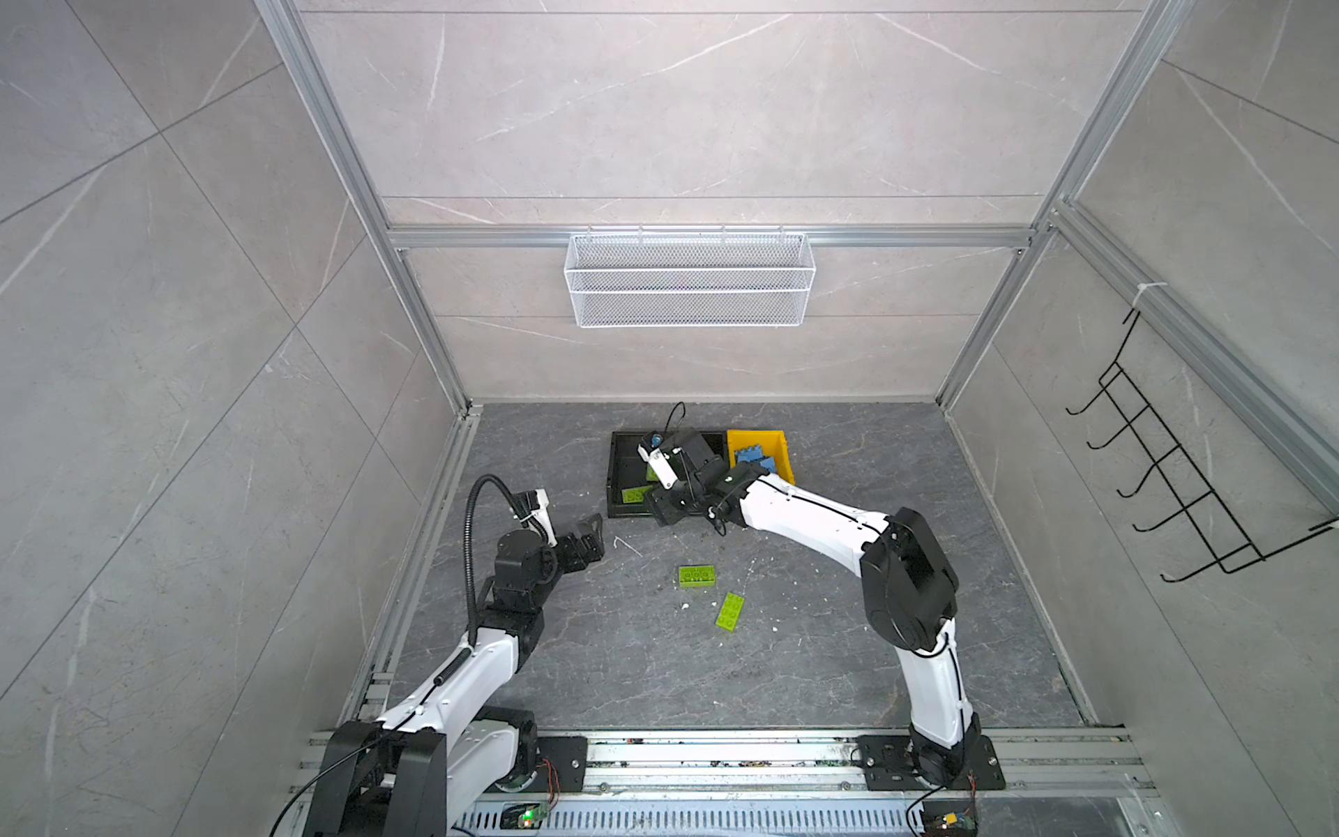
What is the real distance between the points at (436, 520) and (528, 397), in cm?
36.9
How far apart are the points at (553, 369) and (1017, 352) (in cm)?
100.0
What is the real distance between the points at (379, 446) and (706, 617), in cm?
68.0
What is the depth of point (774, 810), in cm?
71.6
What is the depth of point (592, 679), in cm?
83.1
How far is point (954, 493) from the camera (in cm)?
107.4
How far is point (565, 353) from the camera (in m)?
1.152
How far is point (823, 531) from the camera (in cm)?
57.6
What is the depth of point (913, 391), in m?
1.263
